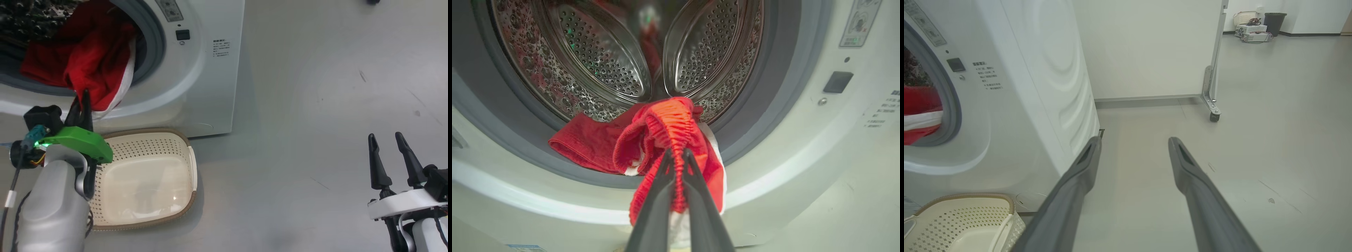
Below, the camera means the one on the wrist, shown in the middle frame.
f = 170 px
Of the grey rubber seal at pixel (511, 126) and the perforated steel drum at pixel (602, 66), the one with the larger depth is the perforated steel drum.
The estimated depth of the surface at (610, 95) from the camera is 48.5 centimeters.
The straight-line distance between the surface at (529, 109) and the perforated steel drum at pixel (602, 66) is 29.8 centimeters.
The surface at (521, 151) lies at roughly 17.7 centimeters from the camera.
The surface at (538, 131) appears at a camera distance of 18.7 centimeters.
